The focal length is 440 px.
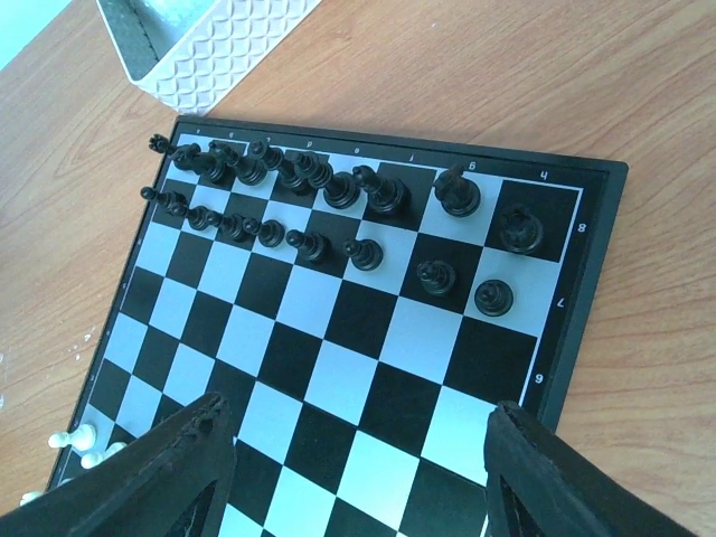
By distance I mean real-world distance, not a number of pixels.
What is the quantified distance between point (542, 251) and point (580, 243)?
0.048 feet

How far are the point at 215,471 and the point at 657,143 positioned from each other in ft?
0.678

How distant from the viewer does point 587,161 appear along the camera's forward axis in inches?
7.10

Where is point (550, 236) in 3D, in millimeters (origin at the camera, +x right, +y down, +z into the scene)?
(80, -12, 181)

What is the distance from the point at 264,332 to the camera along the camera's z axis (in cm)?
23.5

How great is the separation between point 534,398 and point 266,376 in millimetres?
130

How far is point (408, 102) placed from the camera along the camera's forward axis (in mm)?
244

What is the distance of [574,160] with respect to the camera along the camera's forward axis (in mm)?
183

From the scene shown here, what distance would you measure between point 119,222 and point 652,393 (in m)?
0.355

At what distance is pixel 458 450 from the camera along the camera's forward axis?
18.0cm

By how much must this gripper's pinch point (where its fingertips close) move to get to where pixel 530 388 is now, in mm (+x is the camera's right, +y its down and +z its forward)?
(67, 16, 78)

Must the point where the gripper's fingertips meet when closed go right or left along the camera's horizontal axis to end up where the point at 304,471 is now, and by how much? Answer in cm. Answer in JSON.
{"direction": "left", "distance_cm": 2.7}

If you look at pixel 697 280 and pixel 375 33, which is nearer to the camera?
pixel 697 280

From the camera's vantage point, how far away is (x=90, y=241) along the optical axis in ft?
1.149

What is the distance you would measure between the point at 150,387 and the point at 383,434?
154 mm

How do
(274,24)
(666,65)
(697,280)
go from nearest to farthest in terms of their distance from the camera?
(697,280), (666,65), (274,24)

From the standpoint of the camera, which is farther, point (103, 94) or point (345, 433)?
point (103, 94)

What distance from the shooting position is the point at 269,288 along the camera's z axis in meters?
0.240

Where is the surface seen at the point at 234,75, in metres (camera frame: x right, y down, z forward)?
(-0.086, -0.133, 0.302)

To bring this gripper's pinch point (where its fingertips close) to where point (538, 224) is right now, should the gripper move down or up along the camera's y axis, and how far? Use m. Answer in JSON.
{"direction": "up", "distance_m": 0.050}

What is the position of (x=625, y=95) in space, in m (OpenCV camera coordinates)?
(0.120, -0.077, 0.194)

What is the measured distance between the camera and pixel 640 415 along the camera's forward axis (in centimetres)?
16.8

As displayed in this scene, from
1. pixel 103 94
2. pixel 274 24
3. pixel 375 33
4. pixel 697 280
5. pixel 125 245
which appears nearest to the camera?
pixel 697 280

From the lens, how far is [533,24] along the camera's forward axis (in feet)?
0.722

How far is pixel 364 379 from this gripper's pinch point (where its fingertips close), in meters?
0.111

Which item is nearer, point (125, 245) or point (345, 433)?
point (345, 433)

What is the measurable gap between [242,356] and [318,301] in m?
0.055
